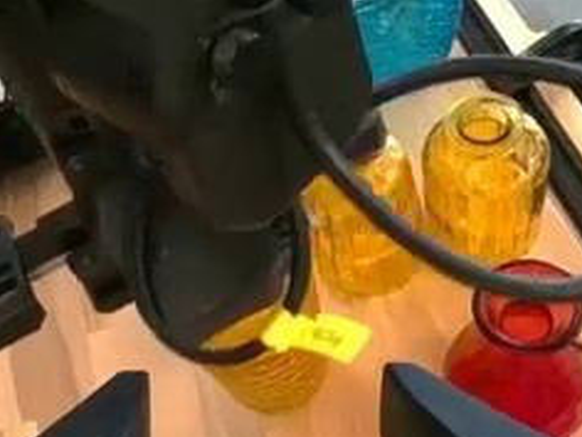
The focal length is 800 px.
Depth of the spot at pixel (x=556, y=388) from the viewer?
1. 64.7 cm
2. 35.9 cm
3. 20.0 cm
2.
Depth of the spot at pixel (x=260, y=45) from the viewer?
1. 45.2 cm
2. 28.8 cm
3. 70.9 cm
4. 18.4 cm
4.
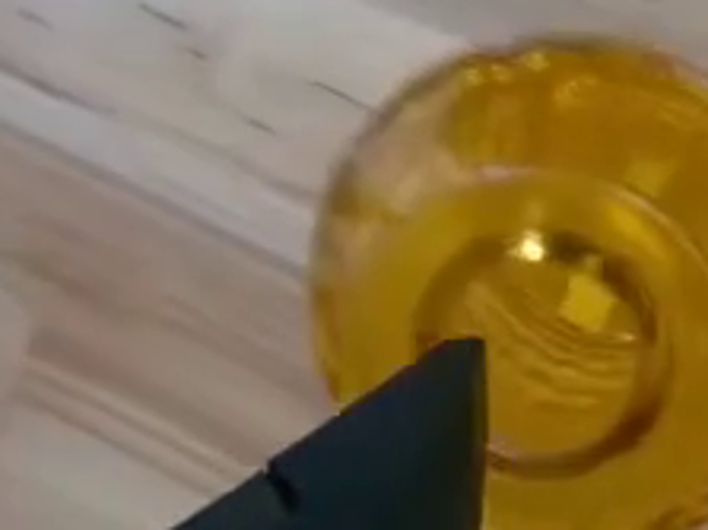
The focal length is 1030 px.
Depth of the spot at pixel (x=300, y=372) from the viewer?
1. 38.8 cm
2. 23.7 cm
2.
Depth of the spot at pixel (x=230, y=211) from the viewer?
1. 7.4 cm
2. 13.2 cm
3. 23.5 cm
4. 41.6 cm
3.
